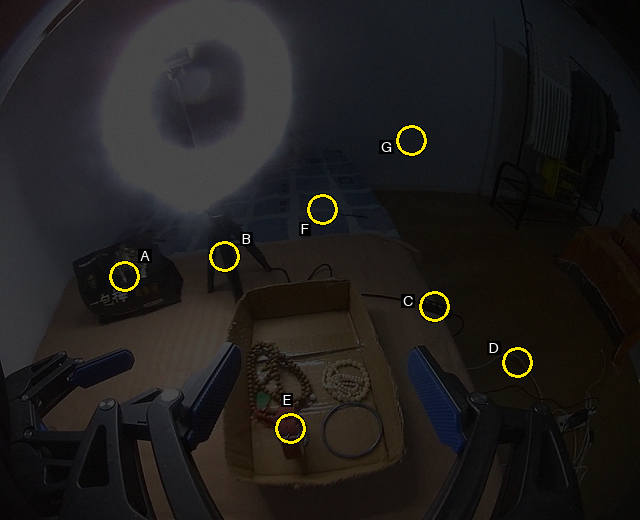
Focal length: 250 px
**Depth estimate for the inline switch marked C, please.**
390mm.

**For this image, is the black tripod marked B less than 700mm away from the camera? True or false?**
True.

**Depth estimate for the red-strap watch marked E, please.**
201mm.

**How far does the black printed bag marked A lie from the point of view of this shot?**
360mm.

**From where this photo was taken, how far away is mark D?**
590mm.

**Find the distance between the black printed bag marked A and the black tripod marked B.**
232mm.

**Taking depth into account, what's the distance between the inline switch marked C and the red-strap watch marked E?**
307mm.

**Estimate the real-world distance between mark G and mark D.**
1453mm.

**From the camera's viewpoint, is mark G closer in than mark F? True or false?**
False.

